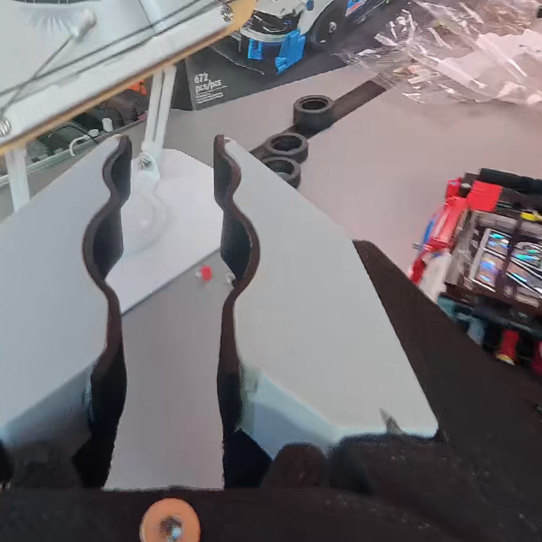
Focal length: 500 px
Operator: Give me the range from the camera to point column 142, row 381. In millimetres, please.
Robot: ~324 millimetres
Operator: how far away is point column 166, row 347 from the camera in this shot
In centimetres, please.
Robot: ~34.0 centimetres
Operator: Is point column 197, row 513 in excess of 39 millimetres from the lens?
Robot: yes
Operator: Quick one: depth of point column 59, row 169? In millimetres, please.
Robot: ~499 millimetres
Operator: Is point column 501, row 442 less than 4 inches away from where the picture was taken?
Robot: yes
